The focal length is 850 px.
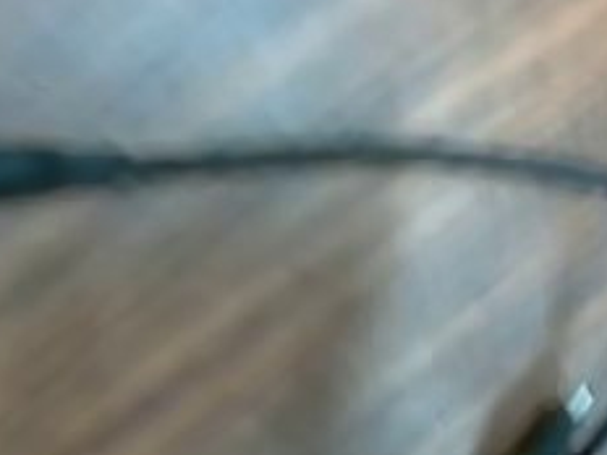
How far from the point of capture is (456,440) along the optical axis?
0.18m

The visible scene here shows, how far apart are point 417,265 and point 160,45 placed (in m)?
0.06

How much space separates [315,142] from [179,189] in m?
0.03

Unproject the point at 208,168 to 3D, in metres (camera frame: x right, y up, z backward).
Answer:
(-0.017, 0.011, -0.172)

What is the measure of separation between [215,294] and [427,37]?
66 mm

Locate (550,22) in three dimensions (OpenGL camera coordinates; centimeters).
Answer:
(5.1, 4.3, -17.5)

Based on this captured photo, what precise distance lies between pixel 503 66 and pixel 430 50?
0.02m

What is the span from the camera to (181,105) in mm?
171

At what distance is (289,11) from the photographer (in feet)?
0.56

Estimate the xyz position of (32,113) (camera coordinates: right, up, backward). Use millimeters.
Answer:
(-46, 20, -170)

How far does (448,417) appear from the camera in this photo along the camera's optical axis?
177mm

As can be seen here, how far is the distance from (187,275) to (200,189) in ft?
0.06

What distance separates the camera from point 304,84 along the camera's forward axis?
17.3 centimetres

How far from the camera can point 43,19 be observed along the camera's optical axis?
16.9cm

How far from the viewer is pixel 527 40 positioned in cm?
17.5

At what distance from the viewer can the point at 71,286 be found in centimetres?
17.1

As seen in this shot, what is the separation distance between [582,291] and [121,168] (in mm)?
95

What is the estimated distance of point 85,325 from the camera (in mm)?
171
